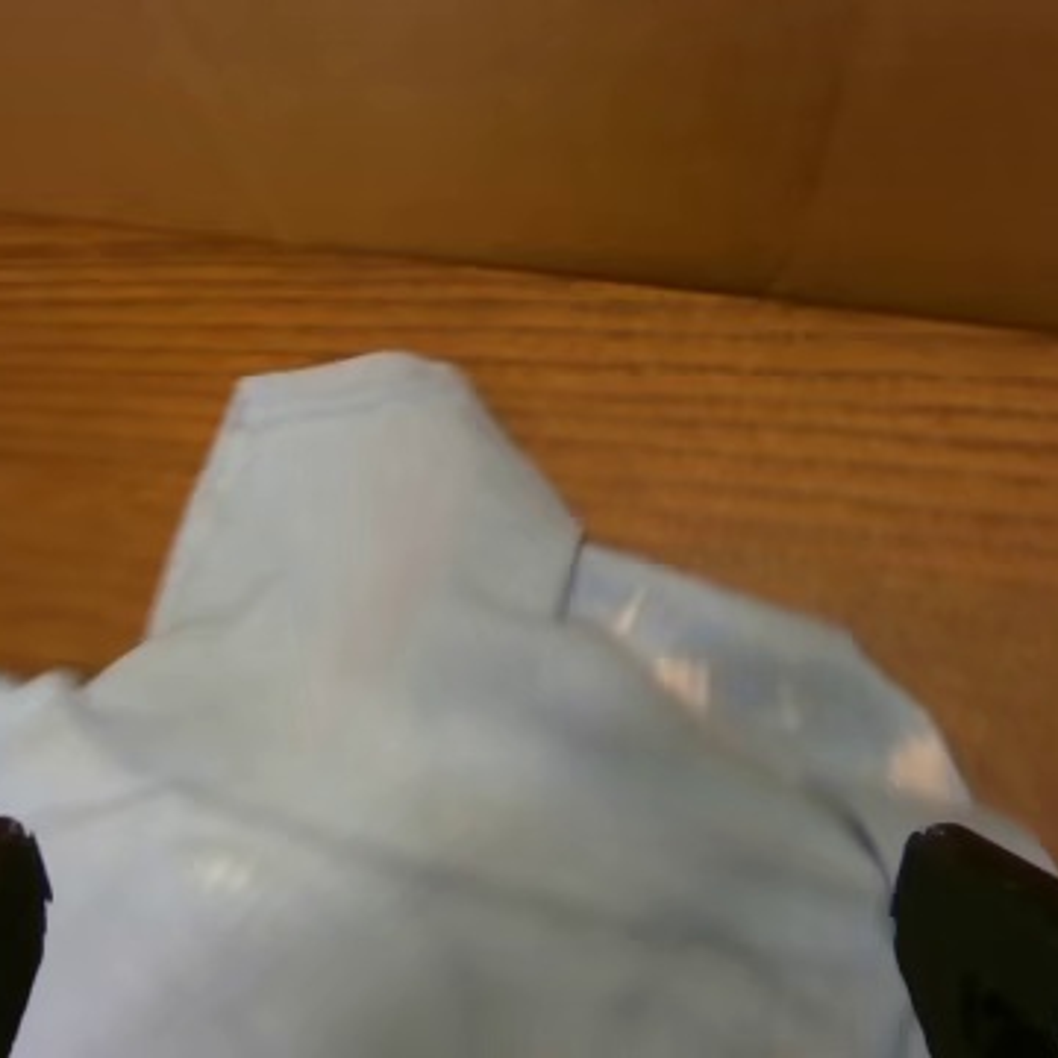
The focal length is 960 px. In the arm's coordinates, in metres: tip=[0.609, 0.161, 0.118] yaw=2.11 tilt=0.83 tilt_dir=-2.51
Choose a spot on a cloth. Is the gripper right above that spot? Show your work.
Cloth: at (480, 794)
Where the gripper would land: (523, 899)
Gap right in the image ≈ -0.010 m
Gap up in the image ≈ 0.022 m
Image right, in the arm's axes = (cos(yaw), sin(yaw)) = (cos(2.11), sin(2.11)) = (-0.513, 0.858)
Image up, in the arm's axes = (-sin(yaw), cos(yaw)) = (-0.858, -0.513)
Move = gap right × image right + gap up × image up = -0.010 × (-0.513, 0.858) + 0.022 × (-0.858, -0.513) = (-0.014, -0.020) m
Goal = tip + move = (0.609, 0.161) + (-0.014, -0.020) = (0.595, 0.141) m
Distance to move = √((-0.014)² + (-0.020)²) = 0.024 m
Lined up (within 0.02 m)? 0.024 ≥ 0.02, so no
